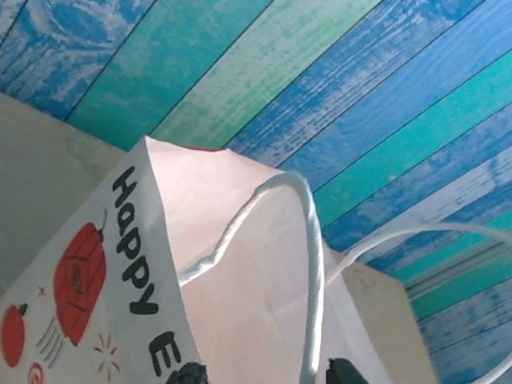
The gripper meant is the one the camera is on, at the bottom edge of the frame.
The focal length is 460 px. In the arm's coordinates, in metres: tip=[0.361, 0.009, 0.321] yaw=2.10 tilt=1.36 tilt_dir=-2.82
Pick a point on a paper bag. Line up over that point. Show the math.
Paper bag: pixel (121, 329)
Where the gripper would land: below the image
Gap right in the image ≈ 0.005 m
Gap up in the image ≈ 0.061 m
Image right, in the arm's axes = (cos(yaw), sin(yaw)) = (cos(2.10), sin(2.10)) = (-0.505, 0.863)
Image up, in the arm's axes = (-sin(yaw), cos(yaw)) = (-0.863, -0.505)
Move = gap right · image right + gap up · image up = 0.005 · (-0.505, 0.863) + 0.061 · (-0.863, -0.505) = (-0.055, -0.026) m
Goal = tip + move = (0.361, 0.009) + (-0.055, -0.026) = (0.306, -0.017) m
Length of the move = √((-0.055)² + (-0.026)²) = 0.061 m
Lined up before moving (within 0.02 m)? 0.061 ≥ 0.02, so no
